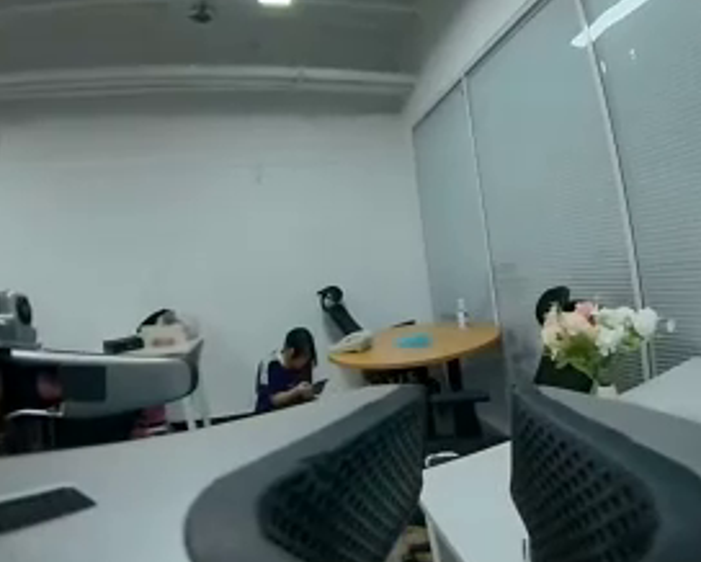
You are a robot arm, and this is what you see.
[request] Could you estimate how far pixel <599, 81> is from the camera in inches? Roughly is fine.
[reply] about 47 inches
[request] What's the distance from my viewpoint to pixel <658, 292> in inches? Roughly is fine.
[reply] about 45 inches
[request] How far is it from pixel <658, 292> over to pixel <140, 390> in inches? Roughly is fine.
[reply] about 60 inches
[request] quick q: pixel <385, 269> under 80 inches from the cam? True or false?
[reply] false
